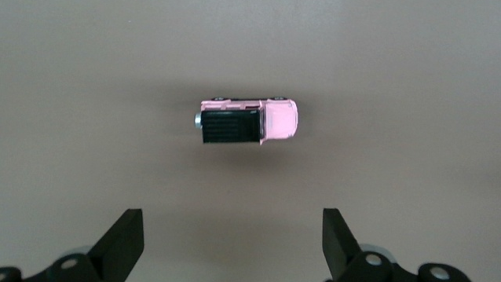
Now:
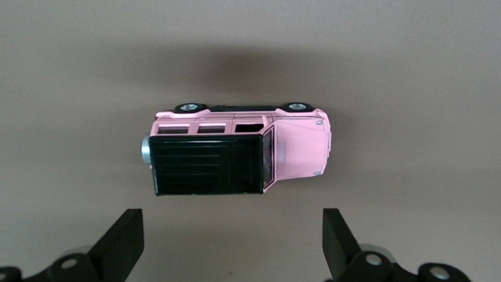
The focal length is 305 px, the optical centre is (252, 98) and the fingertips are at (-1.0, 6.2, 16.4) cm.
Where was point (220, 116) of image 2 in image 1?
[237, 102]
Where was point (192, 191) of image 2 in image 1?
[223, 140]
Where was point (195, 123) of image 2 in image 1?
[224, 105]
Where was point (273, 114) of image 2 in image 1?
[265, 101]
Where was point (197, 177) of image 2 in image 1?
[225, 133]
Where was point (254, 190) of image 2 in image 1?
[255, 140]
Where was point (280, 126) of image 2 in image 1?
[269, 107]
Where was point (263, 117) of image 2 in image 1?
[260, 102]
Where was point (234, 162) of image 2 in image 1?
[244, 125]
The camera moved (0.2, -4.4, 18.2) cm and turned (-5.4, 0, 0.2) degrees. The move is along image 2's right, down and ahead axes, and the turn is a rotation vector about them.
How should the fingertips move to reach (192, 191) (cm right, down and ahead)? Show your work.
Match in image 1: (223, 140)
Lens distortion: small
Without the rotation = (223, 140) rotated by (5.4, 0, -0.2) degrees = (223, 111)
Disparity in y = 111 - 191 = -80 px
Pixels from centre = 111 - 98 = 13 px
Depth = (focal length × move down - pixels from centre × move ahead) / disparity = (305 × (-4.4) - 13 × 18.2) / (-80) = (-1342 - 236.6) / (-80) = -1578.6 / (-80) = 19.7 cm
Right of the camera = (x - centre x) × depth / focal length = (192 - 252) × 19.7 / 305 = -3.9 cm
Down from the camera = (y - centre y) × depth / focal length = (191 - 98) × 19.7 / 305 = 6.0 cm
Offset = (right, down, depth) - fingertips = (-3.9, 6.0, 19.7) - (-1.0, 6.2, 16.4) = (-2.9, -0.2, 3.3) cm
Between the fingers? no
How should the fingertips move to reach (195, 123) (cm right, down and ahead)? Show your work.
Match in image 1: (224, 105)
Lens distortion: small
Without the rotation = (224, 105) rotated by (5.4, 0, -0.2) degrees = (224, 76)
Disparity in y = 76 - 123 = -47 px
Pixels from centre = 76 - 98 = -22 px
Depth = (focal length × move down - pixels from centre × move ahead) / disparity = (305 × (-4.4) - (-22) × 18.2) / (-47) = (-1342 - (-400.4)) / (-47) = -941.6 / (-47) = 20.0 cm
Right of the camera = (x - centre x) × depth / focal length = (195 - 252) × 20.0 / 305 = -3.7 cm
Down from the camera = (y - centre y) × depth / focal length = (123 - 98) × 20.0 / 305 = 1.6 cm
Offset = (right, down, depth) - fingertips = (-3.7, 1.6, 20.0) - (-1.0, 6.2, 16.4) = (-2.7, -4.6, 3.6) cm
Between the fingers? no
